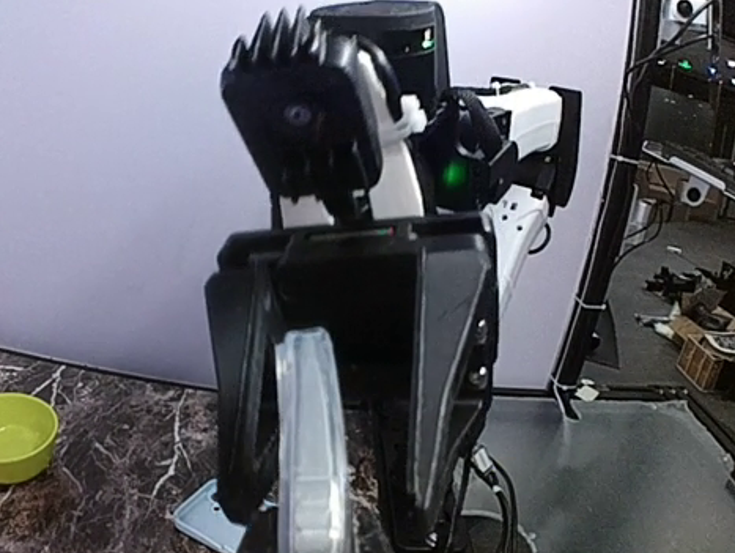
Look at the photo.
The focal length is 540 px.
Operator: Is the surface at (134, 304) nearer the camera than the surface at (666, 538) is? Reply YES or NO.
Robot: NO
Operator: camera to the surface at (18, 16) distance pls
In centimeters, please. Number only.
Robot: 54.5
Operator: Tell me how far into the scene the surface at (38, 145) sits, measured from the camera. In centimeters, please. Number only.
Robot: 60.7
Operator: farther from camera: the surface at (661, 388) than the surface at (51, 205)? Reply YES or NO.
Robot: YES
